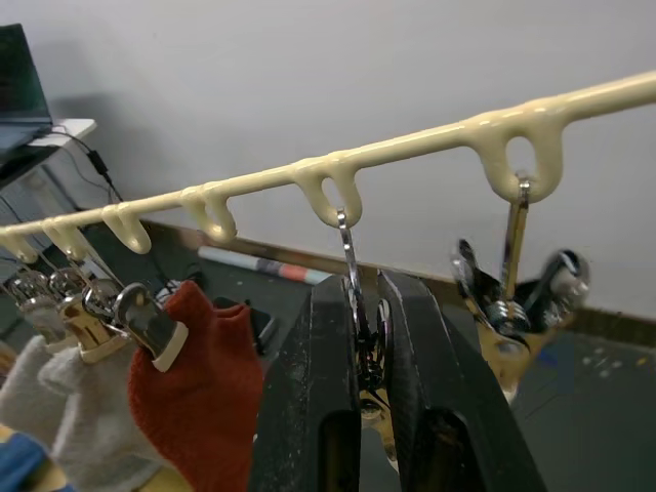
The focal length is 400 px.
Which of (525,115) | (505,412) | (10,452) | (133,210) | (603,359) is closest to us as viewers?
(505,412)

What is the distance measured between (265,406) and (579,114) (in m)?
0.089

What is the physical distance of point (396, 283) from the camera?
0.288 ft

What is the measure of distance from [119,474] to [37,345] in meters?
0.116

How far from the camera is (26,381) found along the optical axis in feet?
0.718

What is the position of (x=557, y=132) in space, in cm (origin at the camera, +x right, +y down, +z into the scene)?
(5.2, -2.5, 9.0)

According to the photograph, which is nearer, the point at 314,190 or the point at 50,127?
the point at 314,190

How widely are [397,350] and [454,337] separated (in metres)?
0.011

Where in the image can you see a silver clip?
[357, 308]

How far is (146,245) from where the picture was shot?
160 mm

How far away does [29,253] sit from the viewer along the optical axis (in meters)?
0.179

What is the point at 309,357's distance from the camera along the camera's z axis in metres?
0.066

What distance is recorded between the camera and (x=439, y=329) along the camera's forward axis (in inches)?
2.86

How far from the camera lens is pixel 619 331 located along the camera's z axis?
0.925 m

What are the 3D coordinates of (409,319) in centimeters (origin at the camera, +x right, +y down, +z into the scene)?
(1.5, 1.4, 7.5)

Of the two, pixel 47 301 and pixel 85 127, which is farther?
pixel 85 127

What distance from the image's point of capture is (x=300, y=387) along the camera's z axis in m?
0.062
